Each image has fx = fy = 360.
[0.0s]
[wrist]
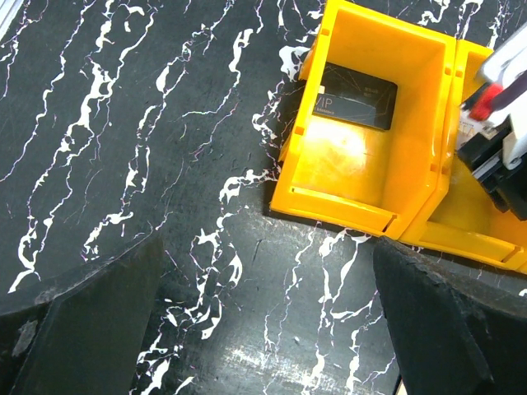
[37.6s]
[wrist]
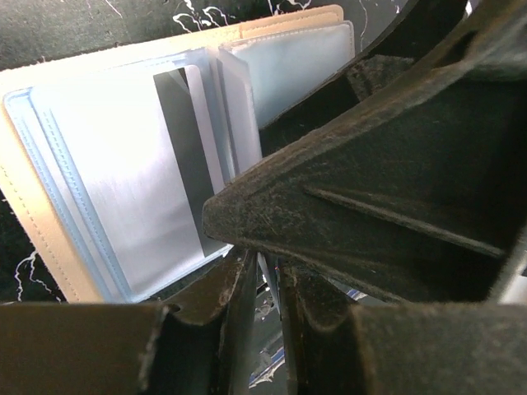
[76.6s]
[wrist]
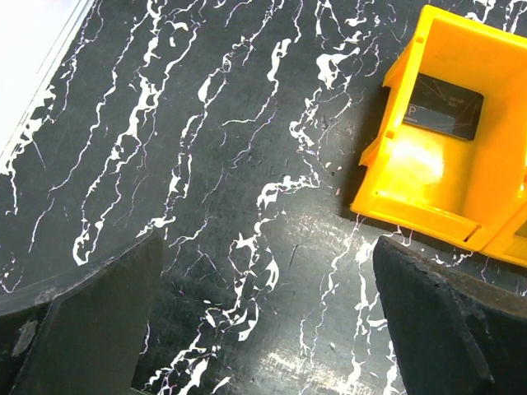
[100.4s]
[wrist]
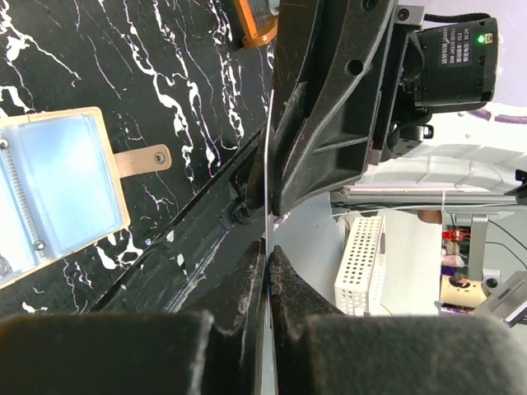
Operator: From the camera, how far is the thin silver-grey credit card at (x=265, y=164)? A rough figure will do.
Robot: 163 millimetres
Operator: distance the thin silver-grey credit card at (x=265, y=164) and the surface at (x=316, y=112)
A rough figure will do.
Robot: 35 millimetres
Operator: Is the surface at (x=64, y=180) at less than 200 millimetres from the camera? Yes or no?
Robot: no
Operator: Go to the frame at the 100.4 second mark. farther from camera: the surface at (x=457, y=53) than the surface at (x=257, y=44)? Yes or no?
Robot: no
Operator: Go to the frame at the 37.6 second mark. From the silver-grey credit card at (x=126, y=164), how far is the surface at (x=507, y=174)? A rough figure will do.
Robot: 121 millimetres
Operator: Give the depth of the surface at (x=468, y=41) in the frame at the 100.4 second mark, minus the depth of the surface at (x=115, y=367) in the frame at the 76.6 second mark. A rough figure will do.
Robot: 125 millimetres
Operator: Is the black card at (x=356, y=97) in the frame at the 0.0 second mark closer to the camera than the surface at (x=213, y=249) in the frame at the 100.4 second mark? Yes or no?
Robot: yes
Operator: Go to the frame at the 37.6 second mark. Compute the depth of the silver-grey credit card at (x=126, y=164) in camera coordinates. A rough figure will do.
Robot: 135 millimetres
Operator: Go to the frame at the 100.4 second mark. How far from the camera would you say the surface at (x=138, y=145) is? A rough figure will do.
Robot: 334 millimetres
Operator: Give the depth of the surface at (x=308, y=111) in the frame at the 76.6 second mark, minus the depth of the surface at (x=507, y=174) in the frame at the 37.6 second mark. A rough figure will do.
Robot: 282 millimetres
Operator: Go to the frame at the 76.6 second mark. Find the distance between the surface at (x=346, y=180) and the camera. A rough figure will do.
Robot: 349 millimetres
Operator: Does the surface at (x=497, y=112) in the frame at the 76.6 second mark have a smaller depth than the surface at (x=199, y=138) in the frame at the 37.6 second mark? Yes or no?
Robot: no
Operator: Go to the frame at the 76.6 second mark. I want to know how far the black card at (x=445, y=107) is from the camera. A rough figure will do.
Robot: 358 millimetres
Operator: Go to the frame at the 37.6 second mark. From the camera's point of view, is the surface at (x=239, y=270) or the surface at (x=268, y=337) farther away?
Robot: the surface at (x=268, y=337)
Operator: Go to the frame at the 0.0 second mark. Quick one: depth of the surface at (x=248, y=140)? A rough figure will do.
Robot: 347 millimetres
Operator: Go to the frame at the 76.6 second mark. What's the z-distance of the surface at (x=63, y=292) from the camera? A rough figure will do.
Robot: 86 millimetres
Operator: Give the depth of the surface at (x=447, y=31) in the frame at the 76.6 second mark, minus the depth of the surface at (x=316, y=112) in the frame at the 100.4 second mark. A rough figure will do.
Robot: 132 millimetres
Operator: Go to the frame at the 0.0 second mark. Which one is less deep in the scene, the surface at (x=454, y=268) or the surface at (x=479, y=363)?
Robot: the surface at (x=479, y=363)
